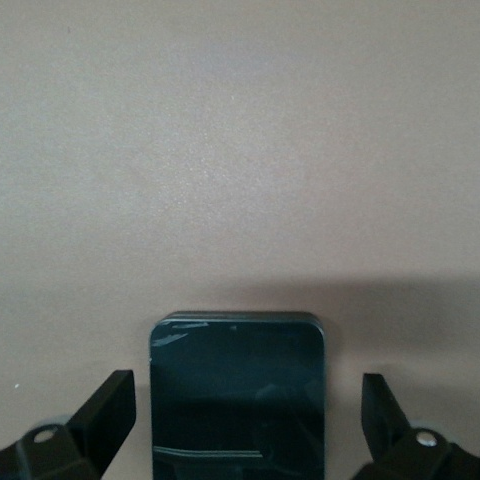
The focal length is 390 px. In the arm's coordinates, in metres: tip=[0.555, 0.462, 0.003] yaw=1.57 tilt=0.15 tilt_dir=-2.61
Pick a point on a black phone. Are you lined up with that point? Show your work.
Black phone: pixel (237, 401)
Spot straight below the gripper: (252, 382)
Gap right in the picture ~ -0.004 m
Gap up in the picture ~ -0.005 m
Picture right, in the arm's axes = (cos(yaw), sin(yaw)) = (cos(1.57), sin(1.57)) = (0.001, 1.000)
Picture up, in the arm's axes = (-sin(yaw), cos(yaw)) = (-1.000, 0.001)
Move = gap right * picture right + gap up * picture up = -0.004 * (0.001, 1.000) + (-0.005) * (-1.000, 0.001) = (0.005, -0.004) m
New position = tip + move = (0.555, 0.462) + (0.005, -0.004) = (0.560, 0.458) m
Length of the move = sqrt(0.005**2 + (-0.004)**2) = 0.006 m
Lined up (within 0.02 m)? 0.006 < 0.02, so yes
